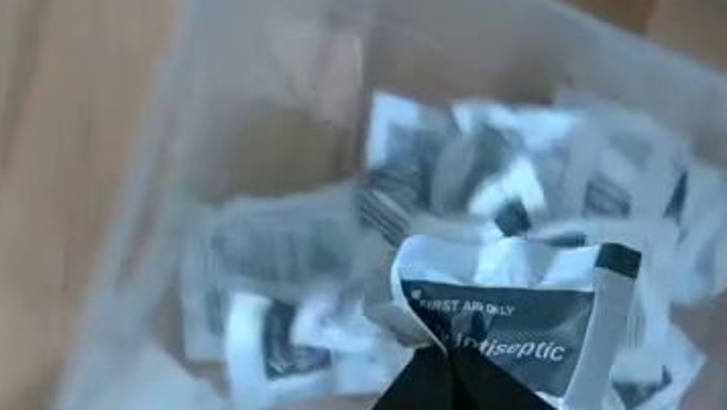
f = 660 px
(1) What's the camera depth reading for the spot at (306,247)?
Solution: 0.191 m
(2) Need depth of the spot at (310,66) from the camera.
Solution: 0.202 m
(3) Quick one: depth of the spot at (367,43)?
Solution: 0.204 m
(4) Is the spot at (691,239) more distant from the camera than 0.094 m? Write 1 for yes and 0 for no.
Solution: 1
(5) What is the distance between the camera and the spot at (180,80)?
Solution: 0.197 m
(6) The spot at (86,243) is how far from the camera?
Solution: 0.198 m
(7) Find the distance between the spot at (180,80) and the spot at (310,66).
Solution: 0.038 m
